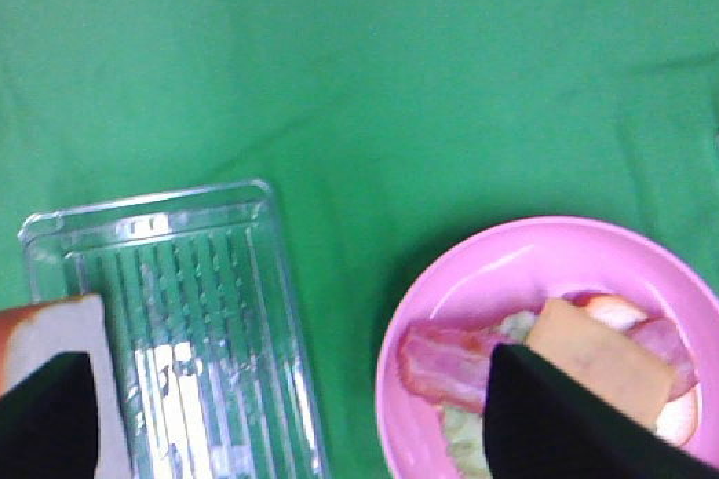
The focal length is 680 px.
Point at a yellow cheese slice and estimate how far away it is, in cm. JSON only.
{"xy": [612, 365], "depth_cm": 37.3}
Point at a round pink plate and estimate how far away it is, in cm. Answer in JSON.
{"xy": [499, 274], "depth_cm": 40.4}
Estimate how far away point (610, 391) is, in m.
0.37
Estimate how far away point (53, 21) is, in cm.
41.7
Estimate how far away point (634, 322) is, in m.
0.39
